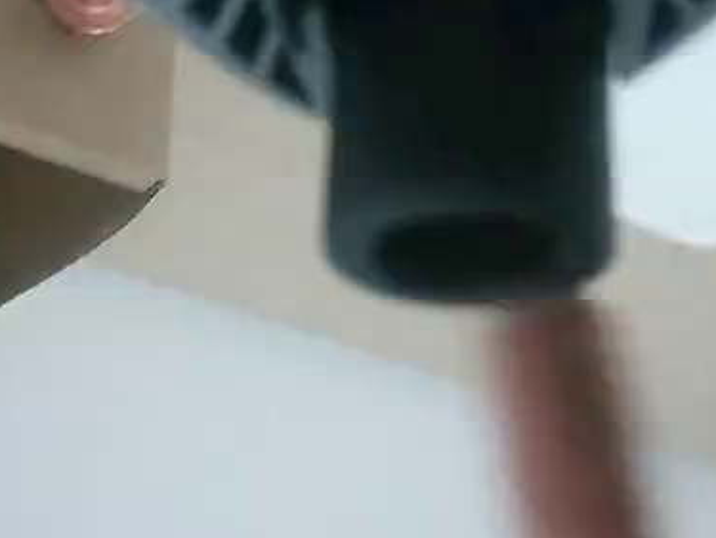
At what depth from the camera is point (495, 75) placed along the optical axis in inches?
3.40

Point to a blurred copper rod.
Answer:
(579, 506)

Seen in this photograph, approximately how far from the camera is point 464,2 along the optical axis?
86mm

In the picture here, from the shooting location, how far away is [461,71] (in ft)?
0.28

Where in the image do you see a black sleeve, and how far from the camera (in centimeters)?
[466, 48], 8.6 centimeters

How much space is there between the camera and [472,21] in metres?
0.09

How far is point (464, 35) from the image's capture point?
86mm
